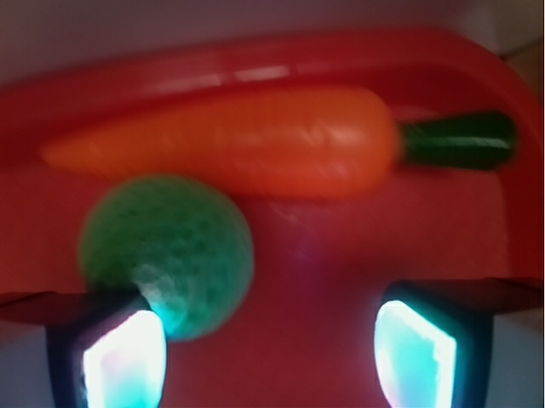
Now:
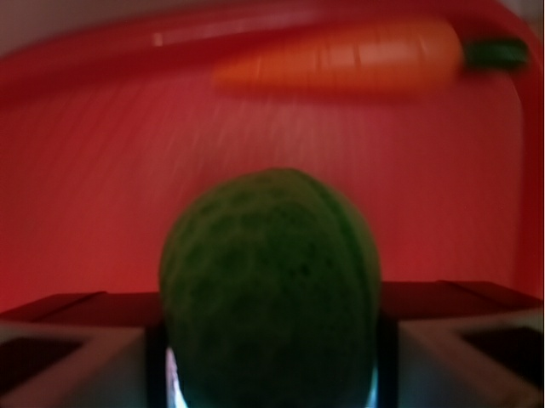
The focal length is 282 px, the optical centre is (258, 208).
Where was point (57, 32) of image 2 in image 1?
out of view
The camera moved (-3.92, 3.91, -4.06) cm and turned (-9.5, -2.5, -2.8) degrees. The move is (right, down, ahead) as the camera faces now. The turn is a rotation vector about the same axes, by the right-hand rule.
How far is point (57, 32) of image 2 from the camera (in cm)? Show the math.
Match in image 1: out of view, so can't triangulate
Estimated depth ≈ 10.6 cm
